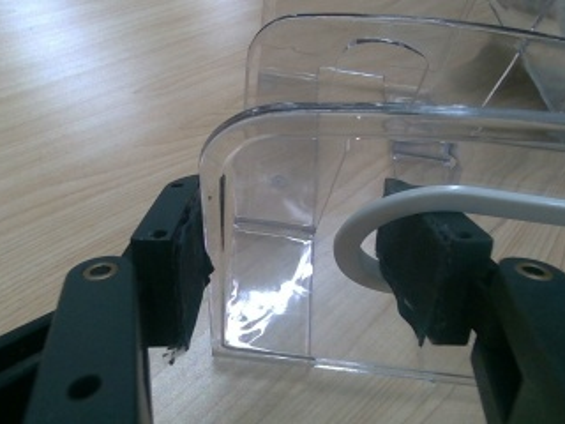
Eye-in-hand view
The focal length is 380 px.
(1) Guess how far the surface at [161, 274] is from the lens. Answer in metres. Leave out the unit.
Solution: 0.078
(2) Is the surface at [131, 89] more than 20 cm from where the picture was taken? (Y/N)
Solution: Y
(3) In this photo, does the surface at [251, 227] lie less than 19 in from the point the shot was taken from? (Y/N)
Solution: Y
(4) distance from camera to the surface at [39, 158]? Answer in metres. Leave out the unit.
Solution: 0.239
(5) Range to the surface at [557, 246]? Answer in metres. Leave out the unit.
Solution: 0.242
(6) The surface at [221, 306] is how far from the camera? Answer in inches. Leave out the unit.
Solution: 7.4
